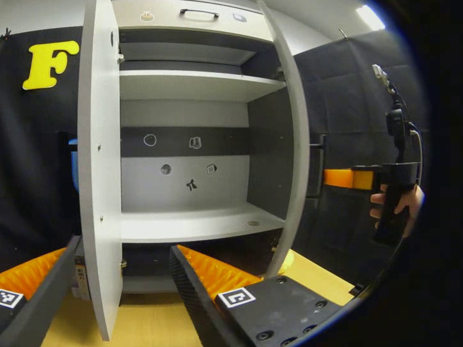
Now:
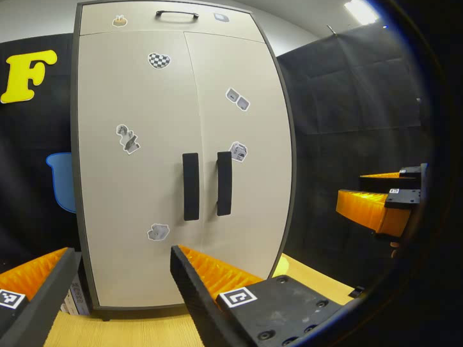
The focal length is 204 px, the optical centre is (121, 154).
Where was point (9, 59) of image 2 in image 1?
[31, 48]
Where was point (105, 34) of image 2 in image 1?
[133, 28]
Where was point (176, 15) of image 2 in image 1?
[199, 13]
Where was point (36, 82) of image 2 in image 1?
[58, 71]
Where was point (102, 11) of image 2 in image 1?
[128, 6]
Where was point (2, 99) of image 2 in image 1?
[24, 85]
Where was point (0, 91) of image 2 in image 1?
[22, 78]
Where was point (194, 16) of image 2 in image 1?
[215, 15]
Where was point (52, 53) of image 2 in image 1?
[74, 43]
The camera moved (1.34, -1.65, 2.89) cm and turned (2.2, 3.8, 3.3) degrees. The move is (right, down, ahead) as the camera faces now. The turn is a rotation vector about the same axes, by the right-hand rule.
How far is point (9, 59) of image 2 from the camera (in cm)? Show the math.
In image 1: (31, 48)
Lens distortion: too large to triangulate
Depth ≈ 88.6 cm
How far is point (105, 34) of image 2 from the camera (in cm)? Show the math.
In image 1: (133, 28)
Lens distortion: too large to triangulate
Depth ≈ 43.0 cm
